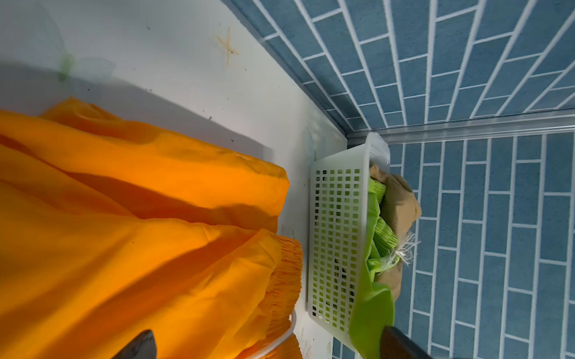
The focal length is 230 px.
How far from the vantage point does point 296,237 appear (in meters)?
0.393

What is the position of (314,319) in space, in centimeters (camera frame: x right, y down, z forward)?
(5.0, 24.4, 40.9)

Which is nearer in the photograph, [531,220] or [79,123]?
[79,123]

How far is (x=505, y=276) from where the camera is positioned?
514mm

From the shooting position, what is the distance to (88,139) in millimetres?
112

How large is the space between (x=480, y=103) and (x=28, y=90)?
0.613 meters

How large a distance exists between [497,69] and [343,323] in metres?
0.416

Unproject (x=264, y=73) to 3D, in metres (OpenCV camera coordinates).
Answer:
(-0.032, -0.128, 0.313)

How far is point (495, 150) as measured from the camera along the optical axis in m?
0.548

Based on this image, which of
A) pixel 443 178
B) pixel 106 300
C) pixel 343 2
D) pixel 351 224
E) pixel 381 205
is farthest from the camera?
pixel 443 178

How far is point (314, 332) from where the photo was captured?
0.478 metres

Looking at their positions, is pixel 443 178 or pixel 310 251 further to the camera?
pixel 443 178

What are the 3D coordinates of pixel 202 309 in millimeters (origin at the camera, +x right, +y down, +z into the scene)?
(-61, 87, 152)

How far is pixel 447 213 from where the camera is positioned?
1.874ft

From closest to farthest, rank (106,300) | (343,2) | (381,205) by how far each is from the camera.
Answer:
(106,300) → (343,2) → (381,205)

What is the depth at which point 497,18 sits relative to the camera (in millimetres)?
284

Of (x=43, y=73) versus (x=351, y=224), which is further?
(x=351, y=224)

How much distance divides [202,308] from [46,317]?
0.084 metres

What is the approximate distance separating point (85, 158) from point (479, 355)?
0.768 m

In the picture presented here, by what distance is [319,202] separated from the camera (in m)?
0.403

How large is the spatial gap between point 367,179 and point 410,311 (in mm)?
438

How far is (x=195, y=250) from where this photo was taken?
15.9 cm

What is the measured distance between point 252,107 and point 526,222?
60.3 centimetres
